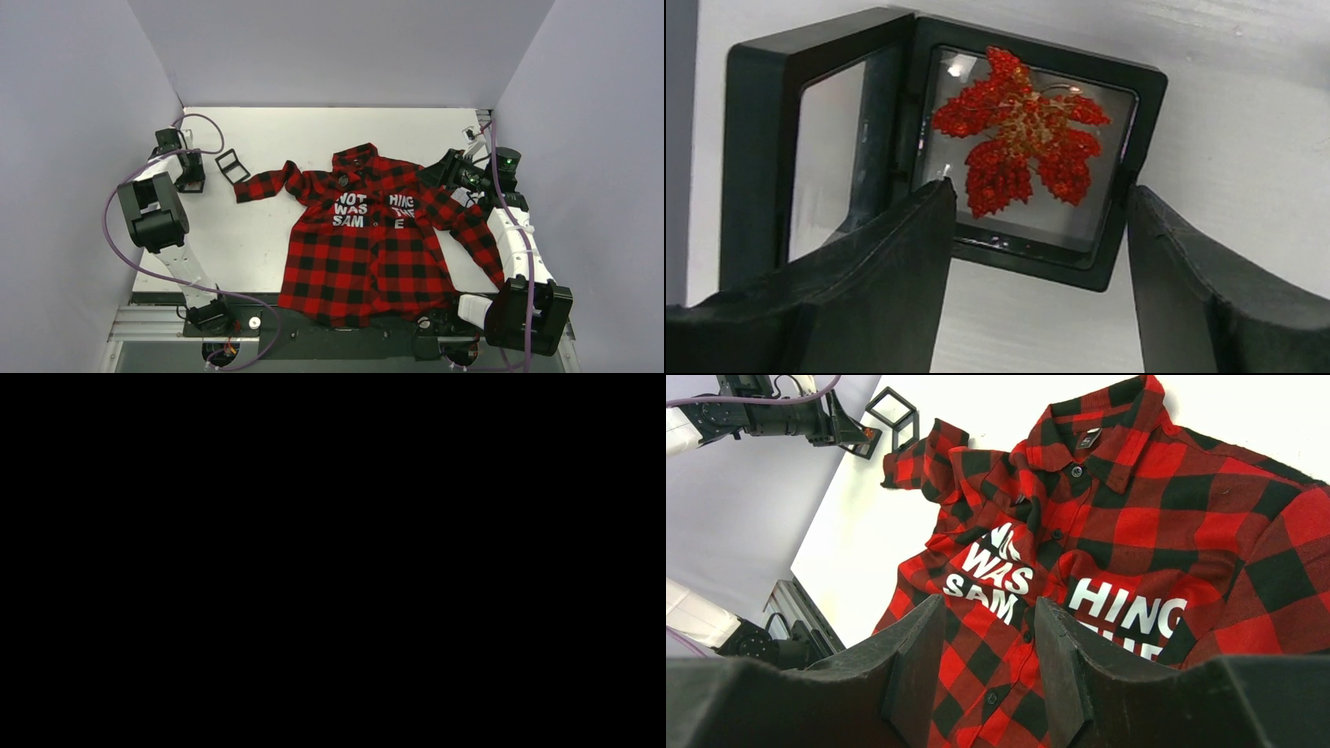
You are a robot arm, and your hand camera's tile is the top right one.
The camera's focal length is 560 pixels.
Lateral offset direction of the small open black display box at (1102, 241) relative to the TCP: left or right?
right
How far ahead of the fingertips is the brooch at (1020, 144), measured along the gripper's pointing direction?
approximately 12 millimetres
Sideways distance, fingertips to the brooch at (1020, 144)?
5 millimetres to the left
